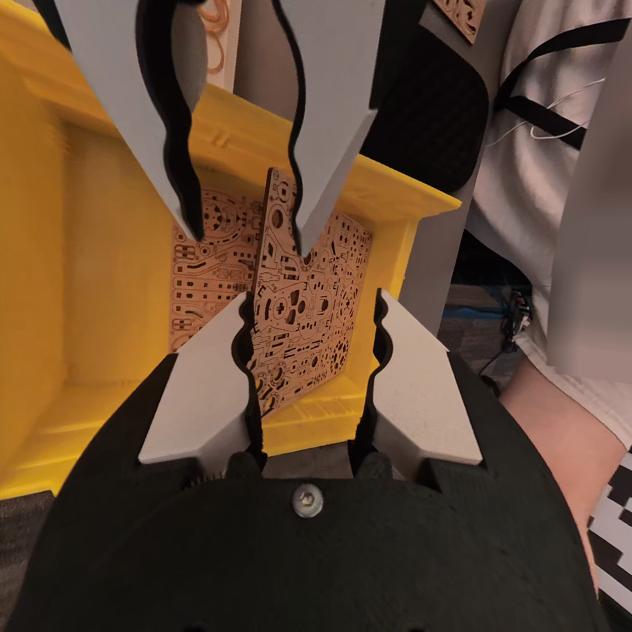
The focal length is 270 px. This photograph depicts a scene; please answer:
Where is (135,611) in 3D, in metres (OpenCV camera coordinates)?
(-0.026, 0.043, 0.038)

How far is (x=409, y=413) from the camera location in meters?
0.070

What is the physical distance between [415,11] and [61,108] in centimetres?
18.6

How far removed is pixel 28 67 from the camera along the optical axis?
11.4cm

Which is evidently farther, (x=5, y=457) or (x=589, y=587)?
(x=5, y=457)

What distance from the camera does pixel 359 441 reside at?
0.773 feet

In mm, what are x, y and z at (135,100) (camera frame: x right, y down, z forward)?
(-53, -63, 77)

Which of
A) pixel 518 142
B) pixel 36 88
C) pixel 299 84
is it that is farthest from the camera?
pixel 518 142

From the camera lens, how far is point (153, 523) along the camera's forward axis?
0.156ft

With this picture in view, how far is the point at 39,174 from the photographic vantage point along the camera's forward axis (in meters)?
0.147

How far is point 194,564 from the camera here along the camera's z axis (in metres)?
0.043

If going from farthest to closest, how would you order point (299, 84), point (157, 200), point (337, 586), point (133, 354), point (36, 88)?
point (133, 354) → point (157, 200) → point (36, 88) → point (299, 84) → point (337, 586)

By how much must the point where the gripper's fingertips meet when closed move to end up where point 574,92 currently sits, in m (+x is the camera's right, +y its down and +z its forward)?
(0.267, -0.216, 0.121)

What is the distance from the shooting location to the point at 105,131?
170 millimetres

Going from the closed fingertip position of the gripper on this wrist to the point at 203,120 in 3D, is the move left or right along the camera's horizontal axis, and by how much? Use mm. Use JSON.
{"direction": "left", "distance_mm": 57}

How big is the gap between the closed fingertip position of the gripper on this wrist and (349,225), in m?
0.110

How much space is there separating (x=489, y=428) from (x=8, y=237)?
0.210 meters

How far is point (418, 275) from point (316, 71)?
0.321 metres

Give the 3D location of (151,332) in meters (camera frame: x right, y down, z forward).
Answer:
(-0.136, 0.014, 0.219)

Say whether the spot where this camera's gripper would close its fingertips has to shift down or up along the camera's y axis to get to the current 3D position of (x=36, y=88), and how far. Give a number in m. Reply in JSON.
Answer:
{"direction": "up", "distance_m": 0.095}

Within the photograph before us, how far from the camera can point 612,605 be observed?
36.5 centimetres

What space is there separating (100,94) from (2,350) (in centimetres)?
13.1

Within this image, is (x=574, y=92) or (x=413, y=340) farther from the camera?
(x=574, y=92)

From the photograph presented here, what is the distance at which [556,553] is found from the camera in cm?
4.6

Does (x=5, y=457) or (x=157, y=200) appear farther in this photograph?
(x=157, y=200)

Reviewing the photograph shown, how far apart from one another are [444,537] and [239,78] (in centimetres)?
28.9
